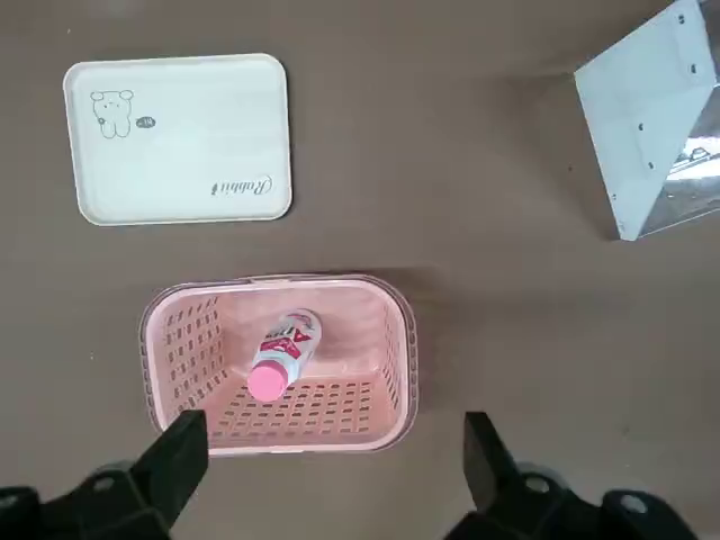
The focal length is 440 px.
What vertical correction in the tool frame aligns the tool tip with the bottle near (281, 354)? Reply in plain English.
The gripper's vertical error to the bottle near (281, 354), expressed in its own frame, is 0.072 meters down.
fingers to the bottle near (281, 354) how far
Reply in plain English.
From the end effector fingertips to the bottle near (281, 354) it is 0.320 meters.
